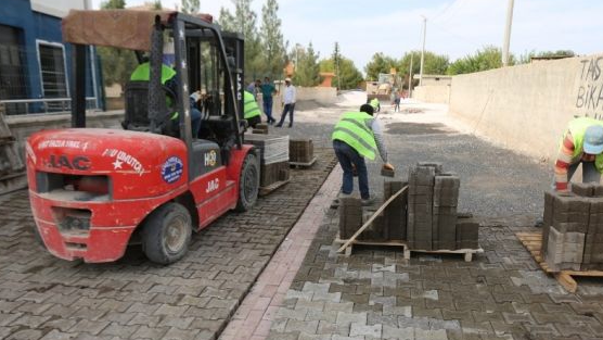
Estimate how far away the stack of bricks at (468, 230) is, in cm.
472.7
